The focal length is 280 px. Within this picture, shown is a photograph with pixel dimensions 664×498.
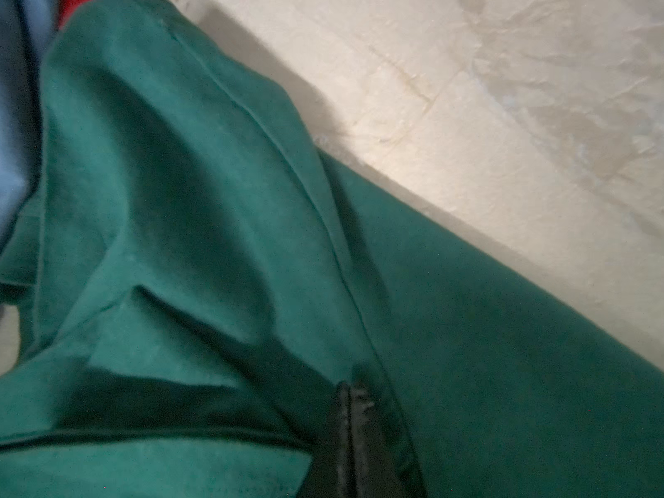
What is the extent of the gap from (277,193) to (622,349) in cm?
12.8

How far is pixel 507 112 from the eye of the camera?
0.112 m

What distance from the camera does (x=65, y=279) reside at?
10.2 centimetres

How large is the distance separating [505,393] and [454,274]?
0.134 feet

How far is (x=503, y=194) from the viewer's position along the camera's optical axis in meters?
0.109

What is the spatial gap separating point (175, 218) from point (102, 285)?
29 mm

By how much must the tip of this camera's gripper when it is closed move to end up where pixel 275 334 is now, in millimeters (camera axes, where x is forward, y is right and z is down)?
(10, -26, -20)

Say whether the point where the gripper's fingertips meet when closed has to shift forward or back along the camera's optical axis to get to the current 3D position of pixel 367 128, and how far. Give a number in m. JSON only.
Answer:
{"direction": "forward", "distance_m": 0.028}

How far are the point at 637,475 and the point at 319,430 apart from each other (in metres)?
0.103

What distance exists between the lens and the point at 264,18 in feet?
0.453

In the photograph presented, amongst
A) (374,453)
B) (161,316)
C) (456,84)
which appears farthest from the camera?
(456,84)

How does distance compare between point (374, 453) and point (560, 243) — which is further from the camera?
point (560, 243)

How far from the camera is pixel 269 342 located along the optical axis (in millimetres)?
104

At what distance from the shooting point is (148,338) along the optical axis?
94 mm

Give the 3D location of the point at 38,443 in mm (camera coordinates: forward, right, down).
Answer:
(99, -96, 60)

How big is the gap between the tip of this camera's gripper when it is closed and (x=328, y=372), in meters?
0.012

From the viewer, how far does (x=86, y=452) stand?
98 millimetres

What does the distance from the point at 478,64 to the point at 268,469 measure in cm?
16.9

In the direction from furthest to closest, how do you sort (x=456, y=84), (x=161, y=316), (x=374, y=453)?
1. (x=456, y=84)
2. (x=161, y=316)
3. (x=374, y=453)

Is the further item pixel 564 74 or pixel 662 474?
pixel 564 74

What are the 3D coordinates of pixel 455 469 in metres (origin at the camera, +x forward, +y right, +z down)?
(0.091, 0.042, 0.069)

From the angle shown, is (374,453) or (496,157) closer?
(374,453)

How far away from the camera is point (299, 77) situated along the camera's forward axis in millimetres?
131

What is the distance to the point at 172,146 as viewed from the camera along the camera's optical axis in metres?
0.106

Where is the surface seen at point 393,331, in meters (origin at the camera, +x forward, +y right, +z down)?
(0.100, 0.023, 0.028)

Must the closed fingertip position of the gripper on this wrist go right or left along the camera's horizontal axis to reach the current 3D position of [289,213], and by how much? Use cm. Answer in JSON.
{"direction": "left", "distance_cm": 2.0}

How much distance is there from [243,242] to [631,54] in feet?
0.560
